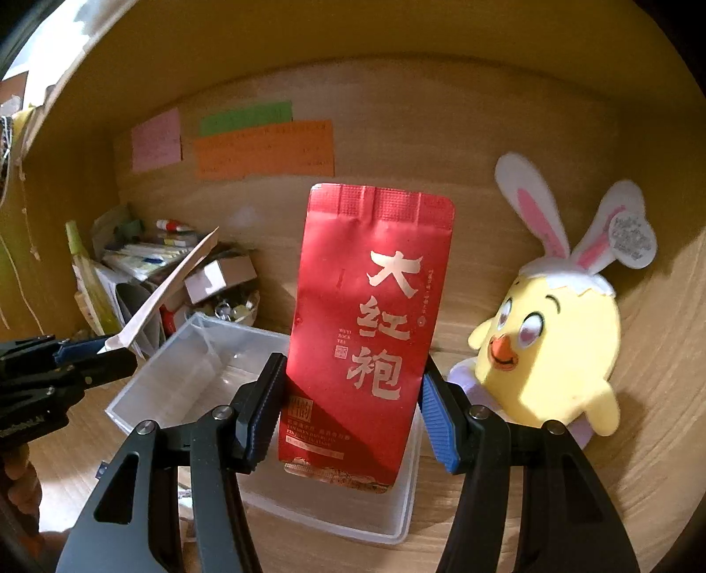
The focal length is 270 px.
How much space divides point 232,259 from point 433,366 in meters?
0.30

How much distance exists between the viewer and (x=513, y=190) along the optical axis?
0.21m

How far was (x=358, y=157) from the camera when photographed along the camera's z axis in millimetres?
259

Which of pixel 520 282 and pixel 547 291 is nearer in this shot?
pixel 547 291

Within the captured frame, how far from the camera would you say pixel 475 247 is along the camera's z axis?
10.62 inches

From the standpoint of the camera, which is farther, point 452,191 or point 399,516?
point 452,191

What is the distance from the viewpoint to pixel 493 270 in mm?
275

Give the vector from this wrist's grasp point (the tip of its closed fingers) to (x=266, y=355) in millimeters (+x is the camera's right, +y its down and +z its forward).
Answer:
(-90, 32, 152)

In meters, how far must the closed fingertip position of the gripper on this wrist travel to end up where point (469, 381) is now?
0.14

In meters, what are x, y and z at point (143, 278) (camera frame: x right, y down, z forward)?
(-0.239, -0.016, 0.254)

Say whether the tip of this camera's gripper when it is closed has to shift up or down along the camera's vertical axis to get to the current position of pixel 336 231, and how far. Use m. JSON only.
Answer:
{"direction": "up", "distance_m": 0.058}

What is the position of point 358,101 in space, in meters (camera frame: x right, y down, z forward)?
(0.010, -0.194, 0.227)

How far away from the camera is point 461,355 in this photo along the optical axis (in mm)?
336

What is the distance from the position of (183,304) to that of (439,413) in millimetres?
366

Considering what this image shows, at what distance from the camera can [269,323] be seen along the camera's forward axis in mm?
411

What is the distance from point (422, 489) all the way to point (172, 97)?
22.23 inches

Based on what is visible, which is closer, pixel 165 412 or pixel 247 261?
pixel 165 412

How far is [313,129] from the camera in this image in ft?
0.83

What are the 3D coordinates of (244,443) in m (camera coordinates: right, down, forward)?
(-0.029, 0.043, 0.065)

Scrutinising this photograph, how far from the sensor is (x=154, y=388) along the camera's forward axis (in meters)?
0.21

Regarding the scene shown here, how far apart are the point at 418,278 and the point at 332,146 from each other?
0.23 metres

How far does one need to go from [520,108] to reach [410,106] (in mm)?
113

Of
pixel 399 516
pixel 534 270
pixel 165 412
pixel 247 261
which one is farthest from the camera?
pixel 247 261

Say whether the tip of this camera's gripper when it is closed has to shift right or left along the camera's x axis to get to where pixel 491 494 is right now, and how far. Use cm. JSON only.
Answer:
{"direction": "right", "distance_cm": 3.1}

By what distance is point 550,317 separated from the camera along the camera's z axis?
163mm

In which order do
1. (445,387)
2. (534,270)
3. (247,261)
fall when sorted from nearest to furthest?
(445,387) → (534,270) → (247,261)

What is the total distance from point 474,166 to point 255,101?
0.26m
